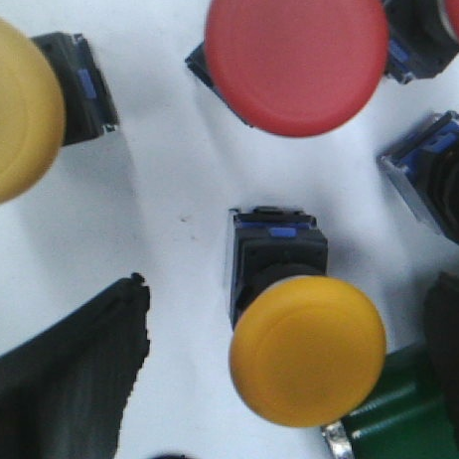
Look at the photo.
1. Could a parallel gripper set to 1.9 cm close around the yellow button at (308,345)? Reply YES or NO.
NO
